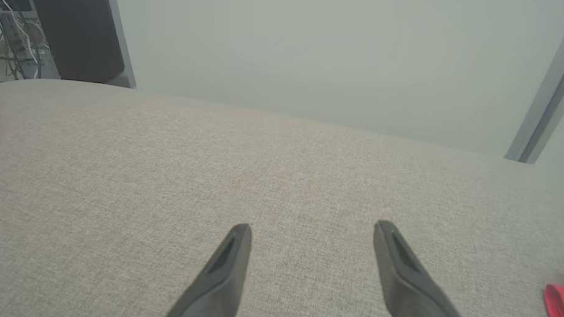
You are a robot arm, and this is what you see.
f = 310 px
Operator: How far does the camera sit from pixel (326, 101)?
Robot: 71.4 centimeters
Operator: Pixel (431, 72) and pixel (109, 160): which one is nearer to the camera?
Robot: pixel (109, 160)
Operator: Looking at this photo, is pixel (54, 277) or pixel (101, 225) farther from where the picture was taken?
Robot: pixel (101, 225)
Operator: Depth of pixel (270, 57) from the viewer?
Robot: 71.0 centimeters
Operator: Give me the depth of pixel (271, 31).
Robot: 67.9 centimeters
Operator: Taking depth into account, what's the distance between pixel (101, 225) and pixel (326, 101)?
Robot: 56.8 centimeters
